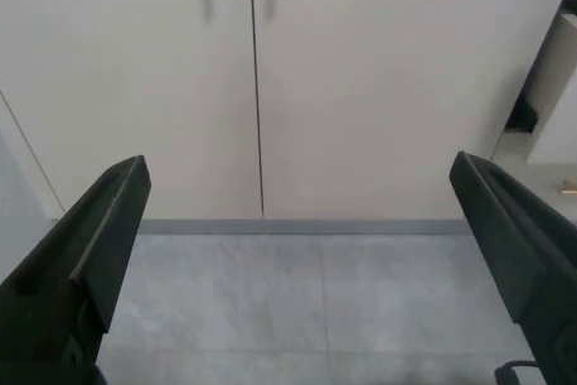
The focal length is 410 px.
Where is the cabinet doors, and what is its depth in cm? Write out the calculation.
Pixel: (374, 67)
Edges: (258, 86), (520, 86)
Apparent size = 520 - 258 = 262 px
Physical size: about 36.8 cm
Depth = focal length * physical size / apparent size = 410 * 36.8 / 262 = 57.6 cm
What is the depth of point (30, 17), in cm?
50.0
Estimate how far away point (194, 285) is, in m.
0.809
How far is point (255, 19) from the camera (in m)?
0.505
